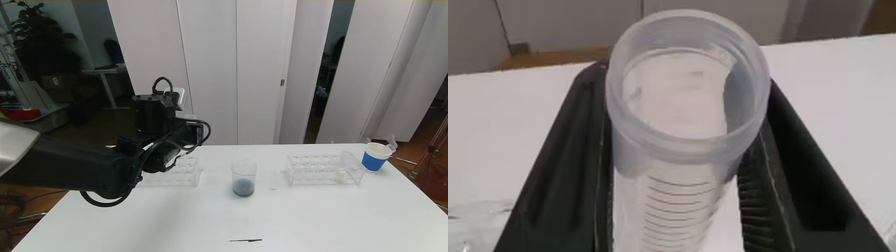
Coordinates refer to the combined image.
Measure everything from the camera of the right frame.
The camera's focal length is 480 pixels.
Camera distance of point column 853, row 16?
1.283 m
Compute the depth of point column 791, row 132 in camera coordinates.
0.099 m
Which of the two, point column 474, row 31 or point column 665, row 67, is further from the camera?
point column 474, row 31
